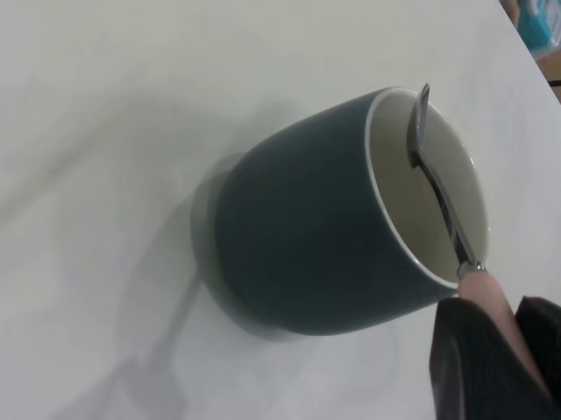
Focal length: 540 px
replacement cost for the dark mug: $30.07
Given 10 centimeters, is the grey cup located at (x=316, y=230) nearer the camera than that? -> No
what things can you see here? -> a cup, a spoon, gripper fingers, a pale tabletop
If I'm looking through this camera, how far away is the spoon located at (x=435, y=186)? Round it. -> About 23 centimeters.
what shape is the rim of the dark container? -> its rim is round.
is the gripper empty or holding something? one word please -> holding
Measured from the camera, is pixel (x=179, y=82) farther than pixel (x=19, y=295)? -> Yes
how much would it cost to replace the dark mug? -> it would cost $30.07 to replace.
